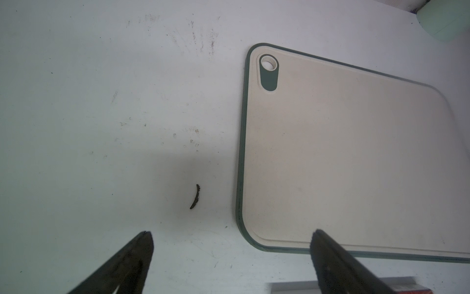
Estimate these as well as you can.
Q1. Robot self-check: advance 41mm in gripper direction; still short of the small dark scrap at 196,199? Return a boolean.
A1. true

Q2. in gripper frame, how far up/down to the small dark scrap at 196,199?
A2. 46mm down

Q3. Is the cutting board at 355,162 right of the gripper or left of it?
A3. right

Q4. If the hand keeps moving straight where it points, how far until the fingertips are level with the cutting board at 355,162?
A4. 138mm

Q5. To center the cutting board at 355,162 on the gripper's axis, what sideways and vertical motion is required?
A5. 176mm right and 40mm down

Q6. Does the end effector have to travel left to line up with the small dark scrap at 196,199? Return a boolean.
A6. true

